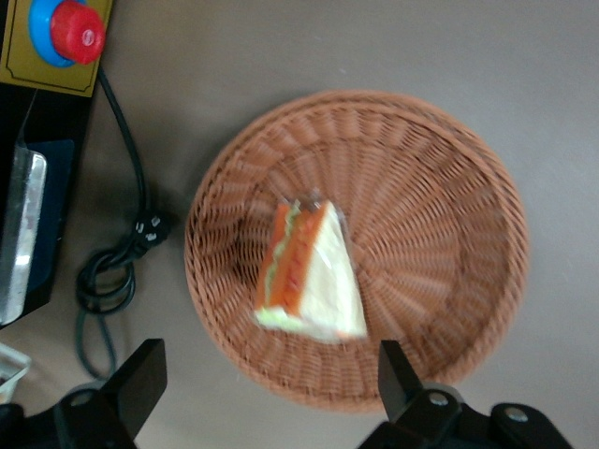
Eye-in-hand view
[request] How far away along the pointing direction is the basket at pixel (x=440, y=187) from the gripper fingertips?
[reply] 0.180 m
[request] Determine the vertical component, in the gripper camera image, of the basket's offset from the gripper's pointing line.
[reply] up 0.062 m
[request] Determine whether the basket is positioned to the right of the gripper in the frame. (Y/N)
[reply] Y
